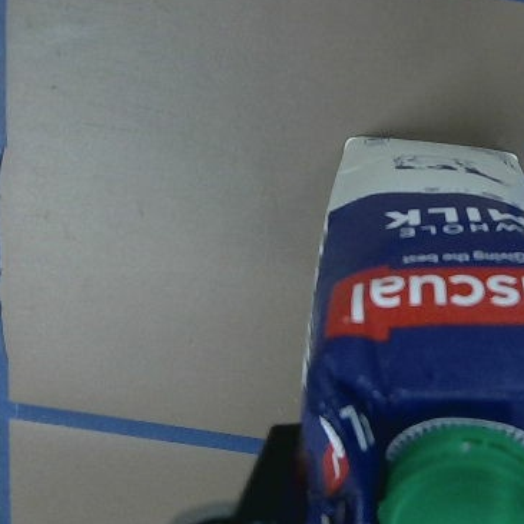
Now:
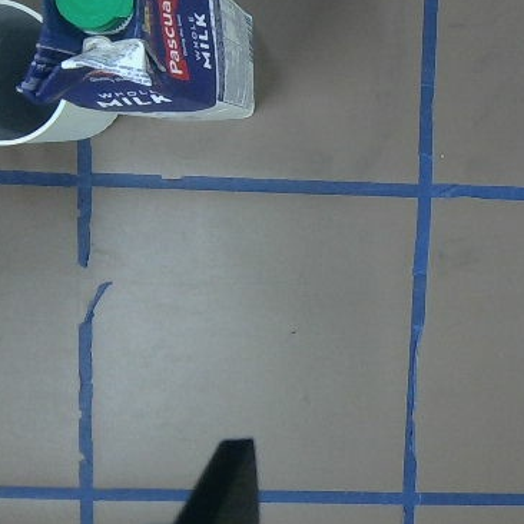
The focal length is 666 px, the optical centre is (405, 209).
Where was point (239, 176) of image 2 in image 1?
out of view
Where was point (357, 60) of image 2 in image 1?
out of view
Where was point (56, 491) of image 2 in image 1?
out of view
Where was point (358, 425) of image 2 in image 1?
out of view
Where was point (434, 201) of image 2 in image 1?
out of view
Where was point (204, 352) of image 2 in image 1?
out of view
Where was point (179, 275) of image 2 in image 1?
out of view
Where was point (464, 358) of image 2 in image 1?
[77, 212]
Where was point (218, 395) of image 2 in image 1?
out of view
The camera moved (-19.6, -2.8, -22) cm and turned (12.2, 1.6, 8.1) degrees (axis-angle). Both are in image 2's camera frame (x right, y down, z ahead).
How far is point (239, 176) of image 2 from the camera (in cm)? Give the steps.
Match in image 1: out of view, so can't triangulate
Depth by eye: about 48.5 cm
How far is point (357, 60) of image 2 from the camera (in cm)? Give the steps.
Match in image 1: out of view, so can't triangulate
Depth by eye: about 48.0 cm
